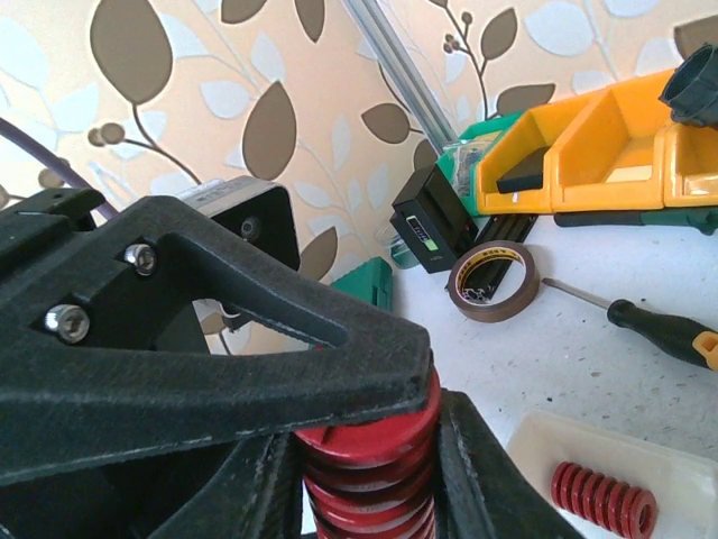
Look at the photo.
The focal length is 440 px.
Compute the depth of pixel (569, 168) in camera coordinates. In centimetres, please. Round it.
Answer: 50
For this photo, is pixel (63, 129) or pixel (343, 201) closer to the camera?
Answer: pixel (63, 129)
What's the range from the camera to pixel (318, 210) in centimetres? Round it.
Answer: 69
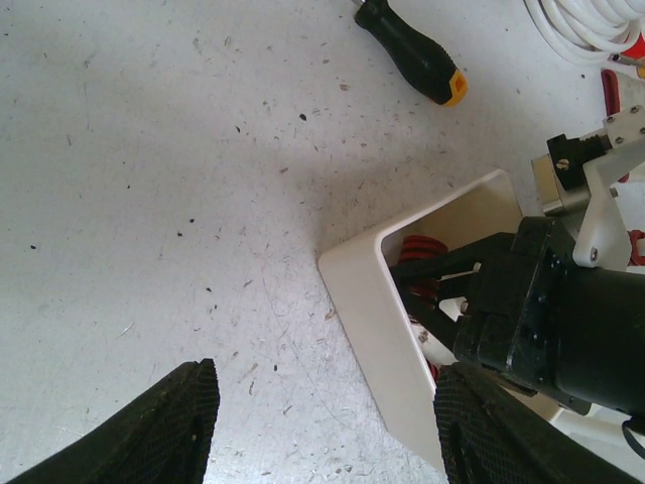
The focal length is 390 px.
Compute the depth of pixel (313, 397) in camera coordinates. In centimetres, please. Round it.
Answer: 23
For this photo, is pixel (283, 294) or pixel (513, 137) closer to the camera?
Answer: pixel (283, 294)
What's the range from the camera to pixel (168, 294) in centimetres? Round it.
Answer: 20
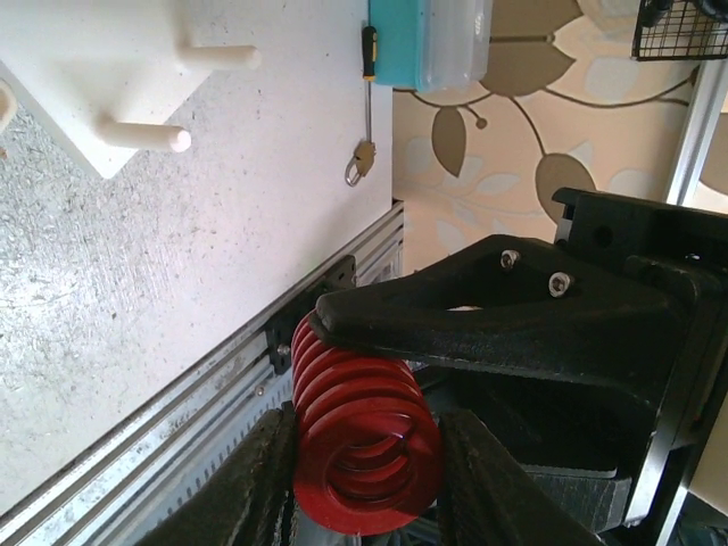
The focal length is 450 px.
Compute the depth of pixel (304, 224) in camera coordinates. In centimetres, please. Round it.
Answer: 51
For this photo, is pixel (120, 266) or pixel (680, 89) closer to the camera?
Answer: pixel (120, 266)
What's the range from the camera to pixel (327, 125) in centimetres? Round it.
Answer: 51
